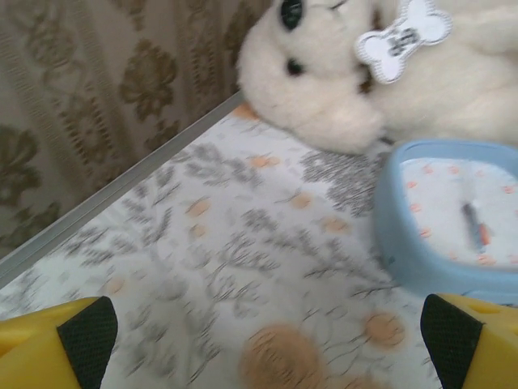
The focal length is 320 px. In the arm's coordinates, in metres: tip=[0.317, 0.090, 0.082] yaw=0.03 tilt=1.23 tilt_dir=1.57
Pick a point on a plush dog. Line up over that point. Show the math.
Plush dog: at (324, 73)
Where the gripper would land: (256, 376)
Error right in the picture ≈ 0.041 m
Error up in the picture ≈ 0.164 m
Picture right, in the arm's axes = (cos(yaw), sin(yaw)) = (cos(0.03), sin(0.03)) = (1.000, 0.030)
Picture up, in the arm's axes = (-sin(yaw), cos(yaw)) = (-0.030, 1.000)
Move = error right * picture right + error up * picture up = 0.041 * (1.000, 0.030) + 0.164 * (-0.030, 1.000) = (0.036, 0.165) m
Target = tip + move = (0.317, 0.090) + (0.036, 0.165) = (0.353, 0.255) m
Length of the move = sqrt(0.036^2 + 0.165^2) = 0.169 m
Lined up before the move (within 0.02 m)? 0.169 >= 0.02, so no
